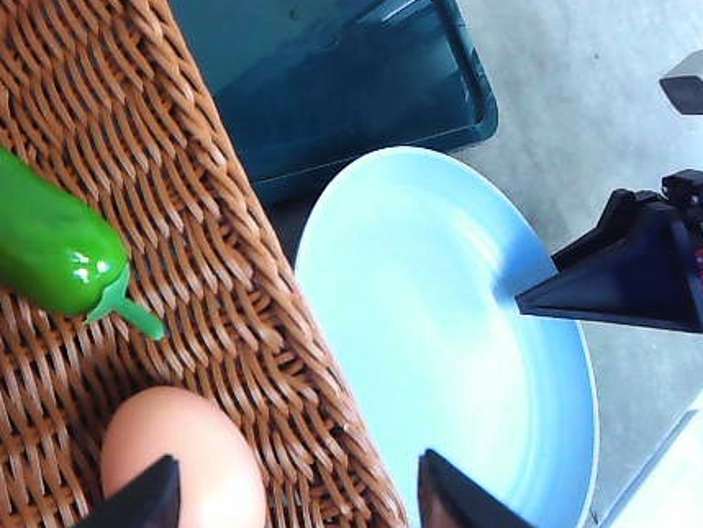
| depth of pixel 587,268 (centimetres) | 37.6 |
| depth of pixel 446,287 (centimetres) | 37.9 |
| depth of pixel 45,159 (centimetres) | 24.1 |
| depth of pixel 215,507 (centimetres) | 20.1 |
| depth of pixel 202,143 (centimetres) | 22.4 |
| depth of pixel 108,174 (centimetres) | 23.5 |
